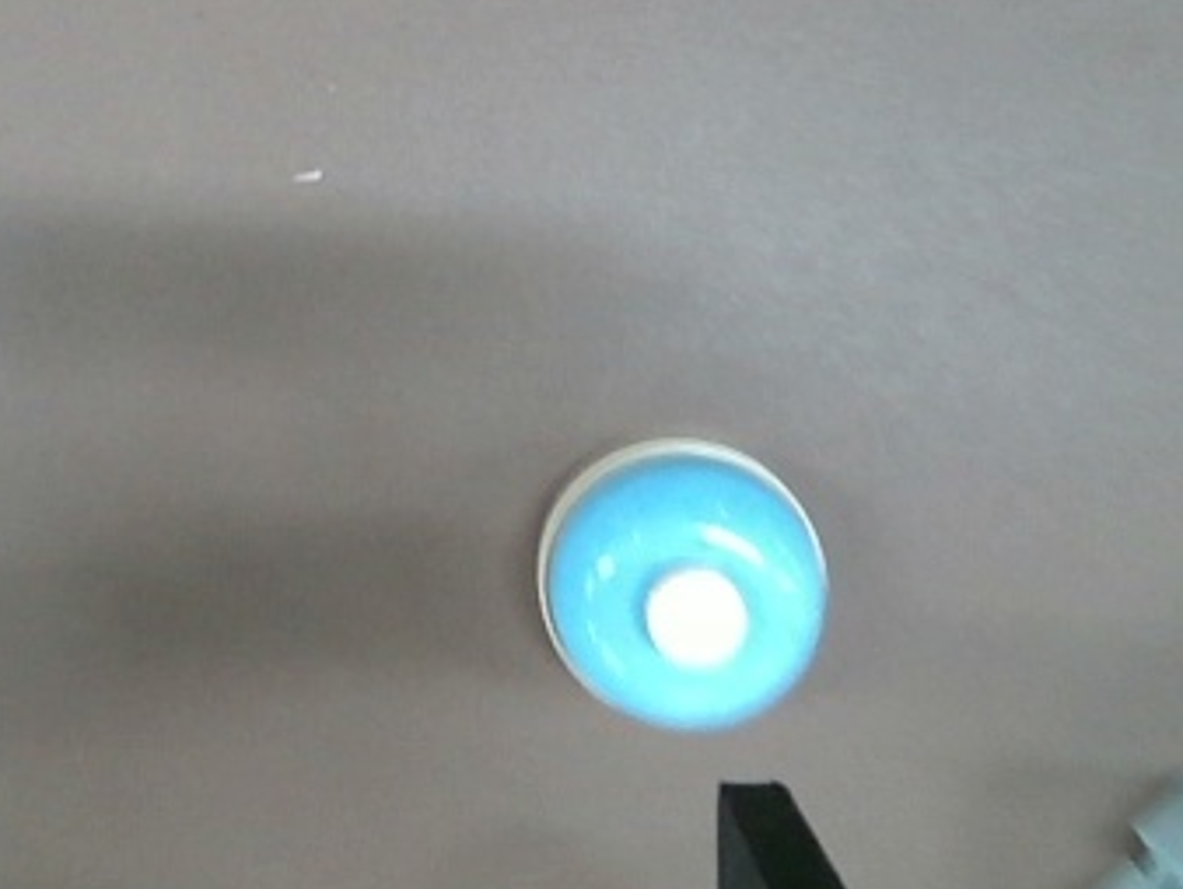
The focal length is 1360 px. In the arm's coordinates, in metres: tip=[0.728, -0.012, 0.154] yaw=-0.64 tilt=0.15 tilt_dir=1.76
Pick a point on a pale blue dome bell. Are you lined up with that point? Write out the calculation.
Pale blue dome bell: at (684, 565)
Where the gripper would land: (427, 557)
Offset right in the image ≈ 0.057 m
Offset up in the image ≈ 0.006 m
Image right, in the arm's axes = (cos(yaw), sin(yaw)) = (cos(-0.64), sin(-0.64)) = (0.802, -0.597)
Image up, in the arm's axes = (-sin(yaw), cos(yaw)) = (0.597, 0.802)
Move = offset right × image right + offset up × image up = 0.057 × (0.802, -0.597) + 0.006 × (0.597, 0.802) = (0.049, -0.029) m
Goal = tip + move = (0.728, -0.012) + (0.049, -0.029) = (0.777, -0.041) m
Length of the move = √(0.049² + (-0.029)²) = 0.057 m
Lined up (within 0.02 m)? 0.057 ≥ 0.02, so no
